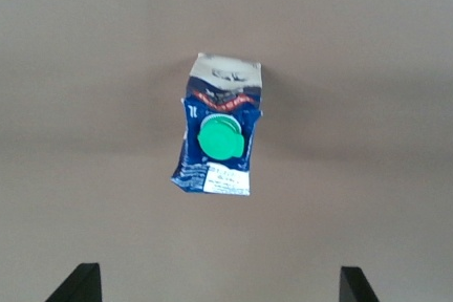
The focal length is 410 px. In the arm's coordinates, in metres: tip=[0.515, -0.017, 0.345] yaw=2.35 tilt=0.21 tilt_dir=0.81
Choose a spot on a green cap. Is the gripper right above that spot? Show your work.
Green cap: at (221, 139)
Going straight down, the gripper lands at: (232, 145)
Gap right in the picture ~ -0.009 m
Gap up in the picture ~ 0.004 m
Picture right, in the arm's axes = (cos(yaw), sin(yaw)) = (cos(2.35), sin(2.35)) = (-0.703, 0.711)
Picture up, in the arm's axes = (-sin(yaw), cos(yaw)) = (-0.711, -0.703)
Move = gap right * picture right + gap up * picture up = -0.009 * (-0.703, 0.711) + 0.004 * (-0.711, -0.703) = (0.003, -0.009) m
Target = tip + move = (0.515, -0.017) + (0.003, -0.009) = (0.518, -0.026) m
Length of the move = sqrt(0.003**2 + (-0.009)**2) = 0.009 m
Lined up (within 0.02 m)? 0.009 < 0.02, so yes
